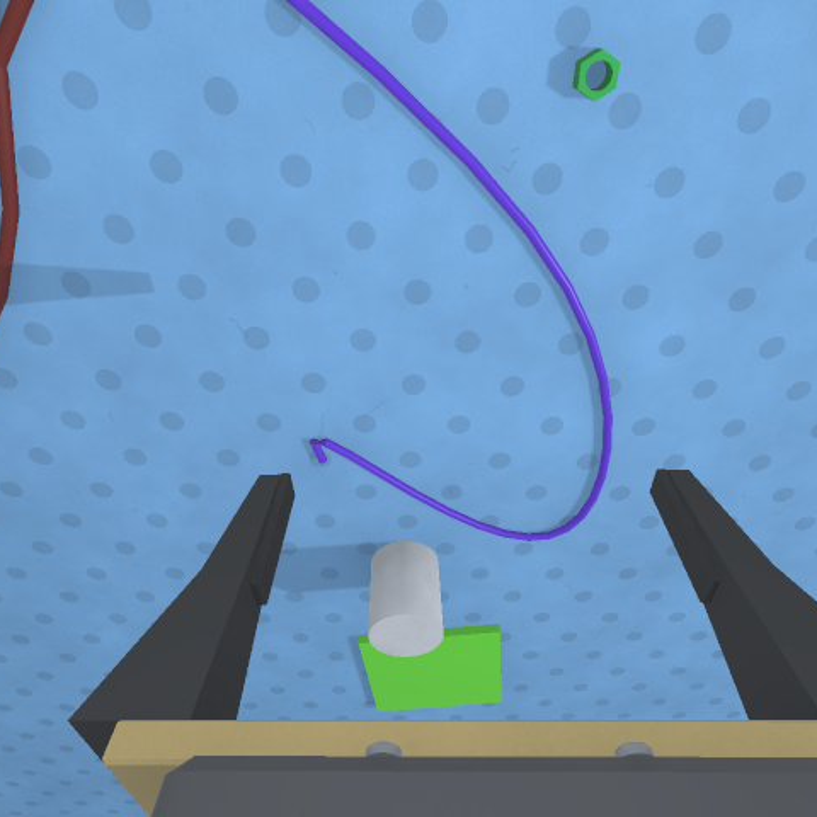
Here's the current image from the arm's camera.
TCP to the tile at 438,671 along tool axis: 4.3 inches
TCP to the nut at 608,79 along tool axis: 4.5 inches
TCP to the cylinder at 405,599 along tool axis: 3.0 inches
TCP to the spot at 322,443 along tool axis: 4.4 inches
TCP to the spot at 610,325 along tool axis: 4.7 inches
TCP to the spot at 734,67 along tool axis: 4.8 inches
